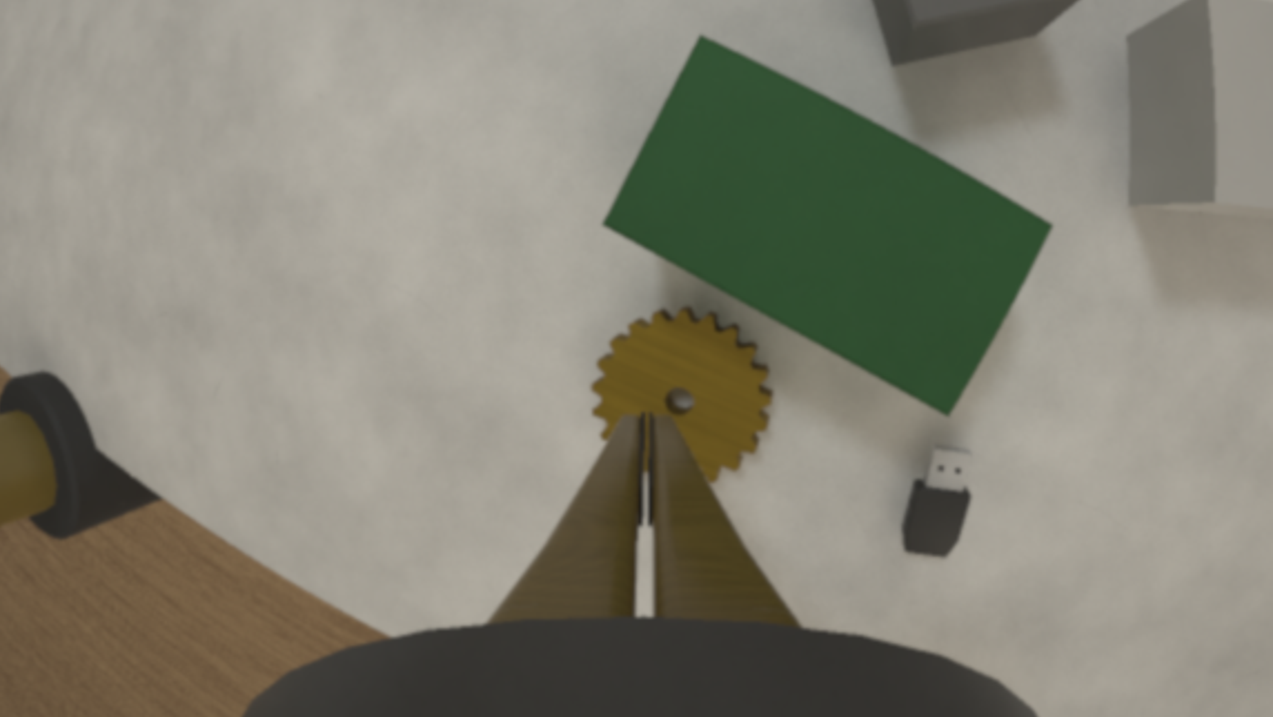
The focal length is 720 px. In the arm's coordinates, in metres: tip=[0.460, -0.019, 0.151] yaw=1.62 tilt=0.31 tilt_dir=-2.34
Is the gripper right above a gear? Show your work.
Gear: at (695, 368)
Where the gripper would land: (691, 373)
Gap right in the image ≈ 0.002 m
Gap up in the image ≈ 0.002 m
Image right, in the arm's axes = (cos(yaw), sin(yaw)) = (cos(1.62), sin(1.62)) = (-0.049, 0.999)
Image up, in the arm's axes = (-sin(yaw), cos(yaw)) = (-0.999, -0.049)
Move = gap right × image right + gap up × image up = 0.002 × (-0.049, 0.999) + 0.002 × (-0.999, -0.049) = (-0.002, 0.002) m
Goal = tip + move = (0.460, -0.019) + (-0.002, 0.002) = (0.458, -0.017) m
Length of the move = √((-0.002)² + 0.002²) = 0.003 m
Lined up (within 0.02 m)? 0.003 < 0.02, so yes
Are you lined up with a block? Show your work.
Block: at (829, 223)
Where the gripper would land: (691, 373)
Gap right in the image ≈ 0.036 m
Gap up in the image ≈ 0.043 m
Image right, in the arm's axes = (cos(yaw), sin(yaw)) = (cos(1.62), sin(1.62)) = (-0.049, 0.999)
Image up, in the arm's axes = (-sin(yaw), cos(yaw)) = (-0.999, -0.049)
Move = gap right × image right + gap up × image up = 0.036 × (-0.049, 0.999) + 0.043 × (-0.999, -0.049) = (-0.045, 0.034) m
Goal = tip + move = (0.460, -0.019) + (-0.045, 0.034) = (0.415, 0.015) m
Length of the move = √((-0.045)² + 0.034²) = 0.056 m
Lined up (within 0.02 m)? 0.056 ≥ 0.02, so no
